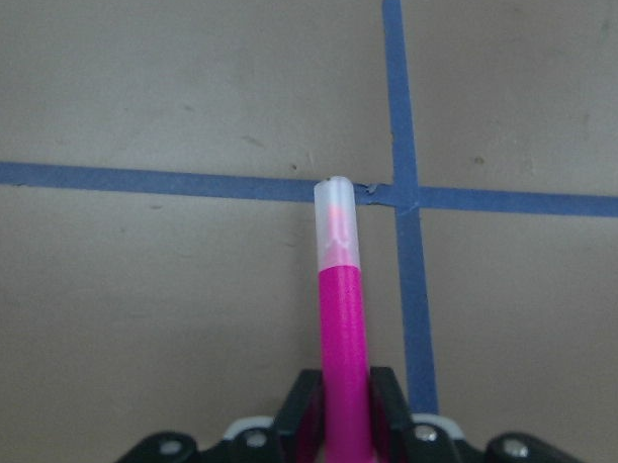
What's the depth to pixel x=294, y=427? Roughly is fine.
12 cm
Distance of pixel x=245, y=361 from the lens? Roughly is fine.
16 cm
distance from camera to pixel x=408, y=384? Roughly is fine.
16 cm
